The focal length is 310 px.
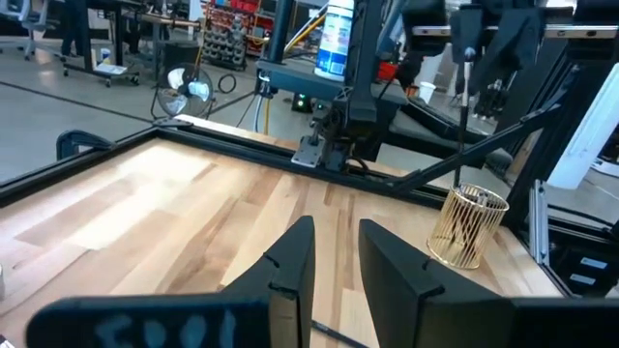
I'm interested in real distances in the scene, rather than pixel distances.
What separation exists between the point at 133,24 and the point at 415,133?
411.0 cm

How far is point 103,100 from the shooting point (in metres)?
3.168

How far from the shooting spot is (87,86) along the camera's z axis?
342.7 centimetres

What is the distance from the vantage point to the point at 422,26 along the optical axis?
1.083ft

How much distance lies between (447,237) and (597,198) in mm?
4017

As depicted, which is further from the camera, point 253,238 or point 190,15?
point 190,15

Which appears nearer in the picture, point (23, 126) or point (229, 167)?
point (229, 167)

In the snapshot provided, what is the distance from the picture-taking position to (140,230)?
1.222ft

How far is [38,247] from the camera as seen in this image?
317 millimetres

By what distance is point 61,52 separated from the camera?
3.685 m

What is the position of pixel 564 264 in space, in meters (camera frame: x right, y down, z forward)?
(0.483, 0.168, 0.593)

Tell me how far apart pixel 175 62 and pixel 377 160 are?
135.86 inches

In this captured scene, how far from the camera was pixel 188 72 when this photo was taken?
307.4cm

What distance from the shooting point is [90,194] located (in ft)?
1.355

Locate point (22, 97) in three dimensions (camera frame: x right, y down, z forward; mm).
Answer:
(-2599, -716, 2784)

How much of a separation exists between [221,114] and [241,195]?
10.089 feet

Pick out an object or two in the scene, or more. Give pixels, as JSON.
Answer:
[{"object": "gold wire holder", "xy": [468, 225]}]
